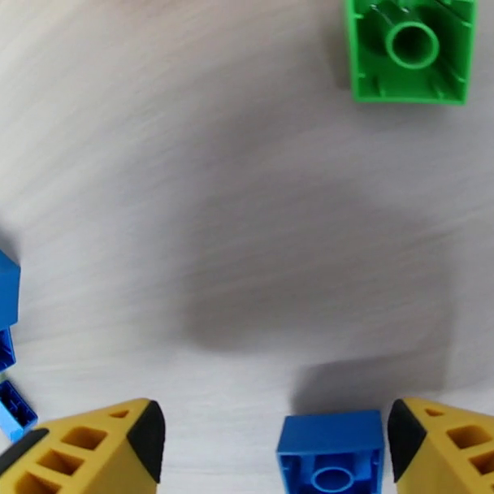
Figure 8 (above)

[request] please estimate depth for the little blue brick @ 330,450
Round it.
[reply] The distance from the camera to the little blue brick @ 330,450 is 3 inches.
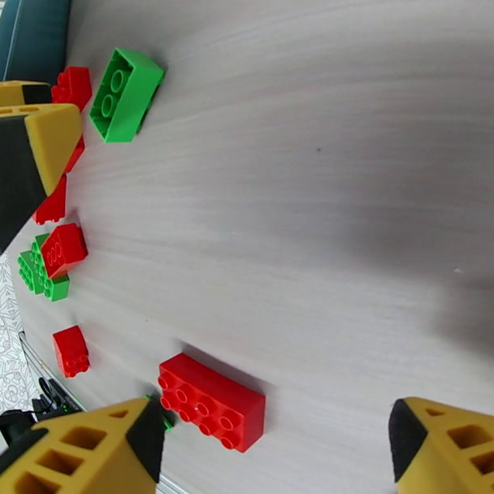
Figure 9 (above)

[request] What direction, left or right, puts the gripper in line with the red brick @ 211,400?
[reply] To line up with the red brick @ 211,400, the gripper must shift left.
